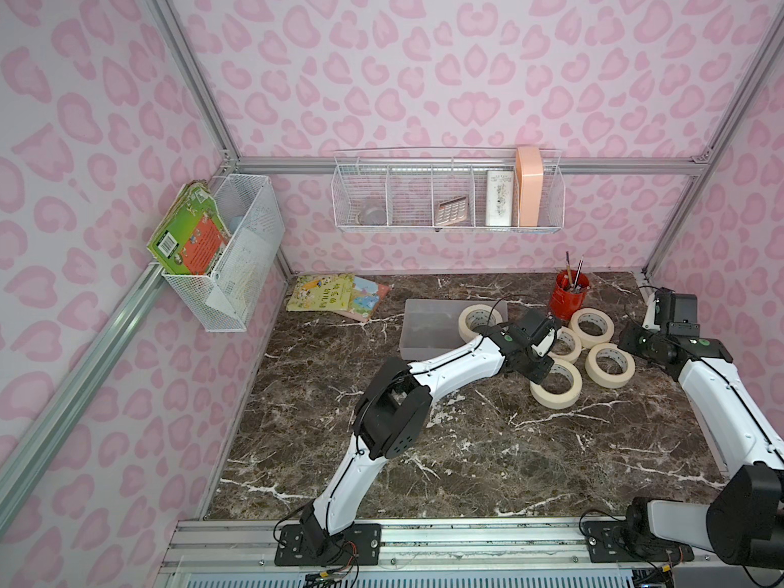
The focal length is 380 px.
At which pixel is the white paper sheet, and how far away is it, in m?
(243, 252), 0.878 m
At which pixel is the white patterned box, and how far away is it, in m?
(499, 184), 0.939 m
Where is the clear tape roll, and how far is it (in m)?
(373, 211), 0.951 m
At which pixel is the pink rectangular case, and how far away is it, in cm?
(529, 160), 83.1 cm
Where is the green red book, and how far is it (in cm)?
(189, 236), 73.2 cm
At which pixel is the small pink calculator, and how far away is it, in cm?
(448, 211), 96.8 cm
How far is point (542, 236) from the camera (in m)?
1.185
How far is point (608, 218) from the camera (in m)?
1.131
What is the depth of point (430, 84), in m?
0.850
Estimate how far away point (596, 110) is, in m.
0.891
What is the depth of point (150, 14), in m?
0.711
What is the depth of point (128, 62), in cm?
67.1
